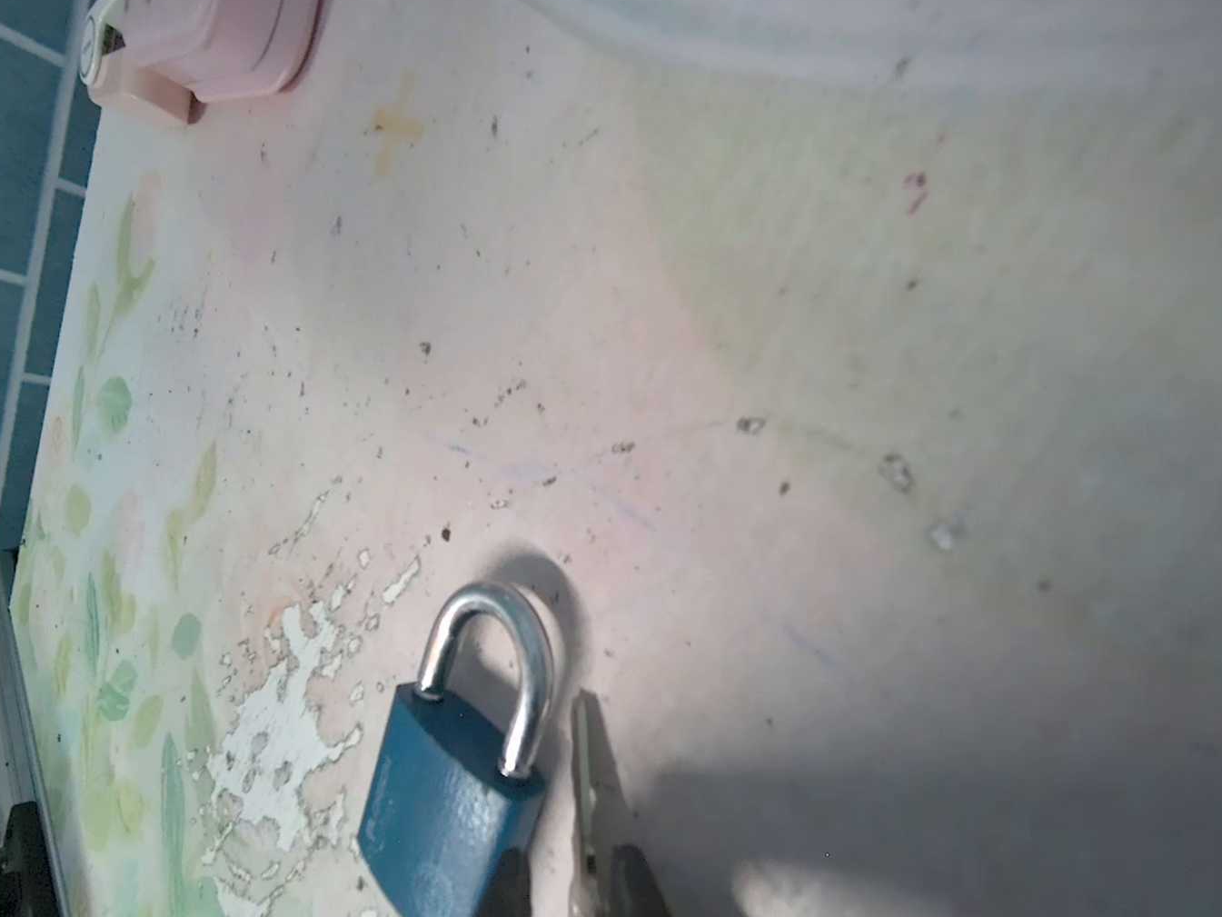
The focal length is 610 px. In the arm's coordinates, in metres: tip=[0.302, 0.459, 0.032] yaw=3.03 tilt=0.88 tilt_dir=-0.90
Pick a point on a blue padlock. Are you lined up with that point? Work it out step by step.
Blue padlock: at (448, 836)
Spot straight below the gripper: (598, 856)
Gap right in the image ≈ -0.025 m
Gap up in the image ≈ 0.001 m
Image right, in the arm's axes = (cos(yaw), sin(yaw)) = (cos(3.03), sin(3.03)) = (-0.994, 0.111)
Image up, in the arm's axes = (-sin(yaw), cos(yaw)) = (-0.111, -0.994)
Move = gap right × image right + gap up × image up = -0.025 × (-0.994, 0.111) + 0.001 × (-0.111, -0.994) = (0.025, -0.004) m
New position = tip + move = (0.302, 0.459) + (0.025, -0.004) = (0.327, 0.455) m
Distance to move = √(0.025² + (-0.004)²) = 0.025 m
Lined up (within 0.02 m)? 0.025 ≥ 0.02, so no
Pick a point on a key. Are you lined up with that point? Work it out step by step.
Key: at (587, 788)
Spot straight below the gripper: (598, 856)
Gap right in the image ≈ -0.003 m
Gap up in the image ≈ 0.010 m
Image right, in the arm's axes = (cos(yaw), sin(yaw)) = (cos(3.03), sin(3.03)) = (-0.994, 0.111)
Image up, in the arm's axes = (-sin(yaw), cos(yaw)) = (-0.111, -0.994)
Move = gap right × image right + gap up × image up = -0.003 × (-0.994, 0.111) + 0.010 × (-0.111, -0.994) = (0.002, -0.010) m
New position = tip + move = (0.302, 0.459) + (0.002, -0.010) = (0.304, 0.449) m
Distance to move = √(0.002² + (-0.010)²) = 0.010 m
Lined up (within 0.02 m)? 0.010 < 0.02, so yes
